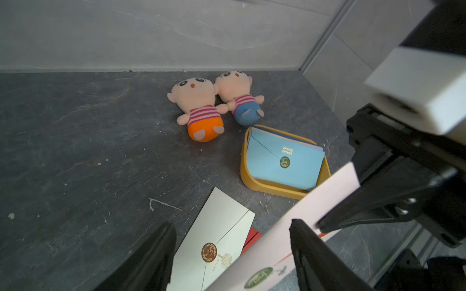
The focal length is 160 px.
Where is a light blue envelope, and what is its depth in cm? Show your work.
Position in the image: (284, 161)
Endpoints: (276, 182), (288, 138)
Size in pixels = sqrt((288 - 276)**2 + (182 - 138)**2) = 46 px
Real size ~ 11.4 cm
Distance = focal length * real size / size in pixels = 160 * 11.4 / 46 = 39.7 cm
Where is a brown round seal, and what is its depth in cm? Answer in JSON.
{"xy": [209, 249], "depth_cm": 32.1}
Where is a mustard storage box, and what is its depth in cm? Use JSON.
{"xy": [269, 187], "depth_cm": 36.6}
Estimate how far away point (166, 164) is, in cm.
38.2
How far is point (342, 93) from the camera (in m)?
0.742
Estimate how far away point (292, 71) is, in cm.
80.0
